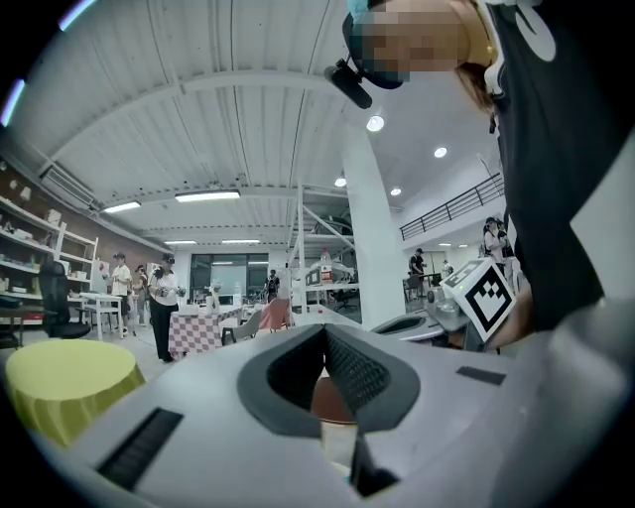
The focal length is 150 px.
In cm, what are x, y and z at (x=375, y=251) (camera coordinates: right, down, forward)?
(40.5, 0.3, 104.7)

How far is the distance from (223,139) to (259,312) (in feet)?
7.532

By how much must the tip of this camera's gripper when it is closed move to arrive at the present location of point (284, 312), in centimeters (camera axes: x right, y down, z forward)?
(-67.7, 109.6, 254.8)

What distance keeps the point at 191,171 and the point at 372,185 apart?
2770mm

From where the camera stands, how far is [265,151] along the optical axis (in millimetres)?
1873

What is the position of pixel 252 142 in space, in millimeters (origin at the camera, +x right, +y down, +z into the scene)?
(-920, -1492, 1679)

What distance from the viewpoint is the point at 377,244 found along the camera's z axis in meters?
1.058

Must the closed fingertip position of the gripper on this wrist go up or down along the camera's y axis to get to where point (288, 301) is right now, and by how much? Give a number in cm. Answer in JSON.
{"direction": "down", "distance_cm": 90.2}

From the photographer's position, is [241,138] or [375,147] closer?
[241,138]

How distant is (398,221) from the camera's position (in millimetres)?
7552

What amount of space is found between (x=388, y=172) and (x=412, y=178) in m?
1.390

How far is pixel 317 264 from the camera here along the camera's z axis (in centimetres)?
145.7

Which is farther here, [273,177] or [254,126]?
[273,177]

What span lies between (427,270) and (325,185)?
20.597 ft

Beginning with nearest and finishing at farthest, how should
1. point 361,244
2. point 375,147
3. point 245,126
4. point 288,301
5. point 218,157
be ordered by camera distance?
point 361,244, point 245,126, point 218,157, point 288,301, point 375,147

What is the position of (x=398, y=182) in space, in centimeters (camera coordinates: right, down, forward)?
(362.9, -320.2, 609.5)

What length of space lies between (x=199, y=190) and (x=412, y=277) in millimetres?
5741

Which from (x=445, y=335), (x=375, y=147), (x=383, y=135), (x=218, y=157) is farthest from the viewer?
(x=375, y=147)

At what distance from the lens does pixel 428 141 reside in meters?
3.834

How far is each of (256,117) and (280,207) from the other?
7.182 feet

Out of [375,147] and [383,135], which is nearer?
[383,135]

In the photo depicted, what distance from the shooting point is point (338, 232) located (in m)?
1.356

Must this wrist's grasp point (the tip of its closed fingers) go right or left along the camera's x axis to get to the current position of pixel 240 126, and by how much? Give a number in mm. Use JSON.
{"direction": "left", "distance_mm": 989}

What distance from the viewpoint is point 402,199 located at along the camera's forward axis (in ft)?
24.487

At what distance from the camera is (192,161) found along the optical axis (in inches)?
66.17

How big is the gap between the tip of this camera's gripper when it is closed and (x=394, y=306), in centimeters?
106.5

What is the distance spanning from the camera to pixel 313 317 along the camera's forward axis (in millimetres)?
1826
